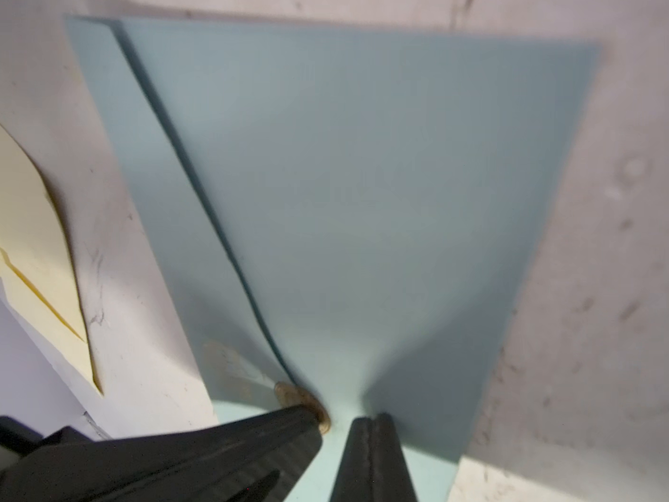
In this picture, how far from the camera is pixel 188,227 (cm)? 10.9 cm
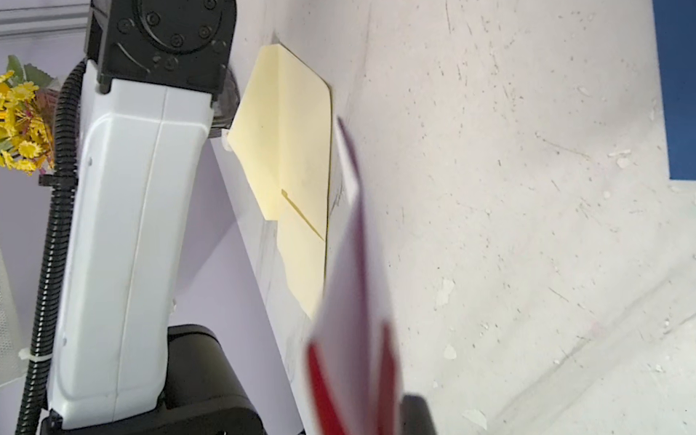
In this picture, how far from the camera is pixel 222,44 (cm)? 24.6 cm
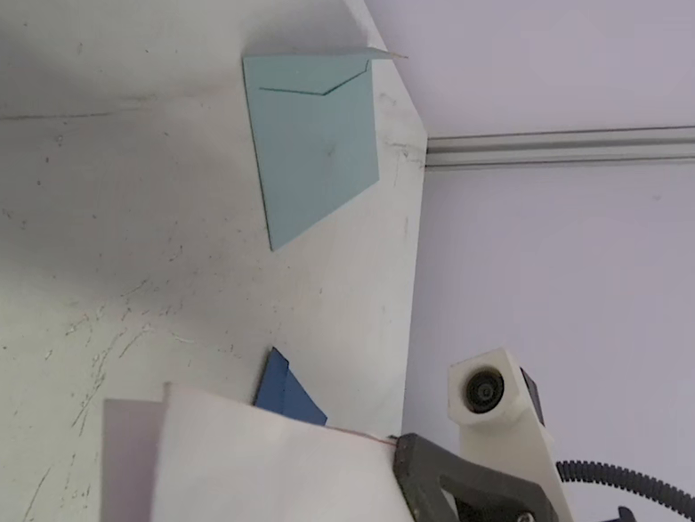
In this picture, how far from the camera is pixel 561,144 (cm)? 75.9 cm
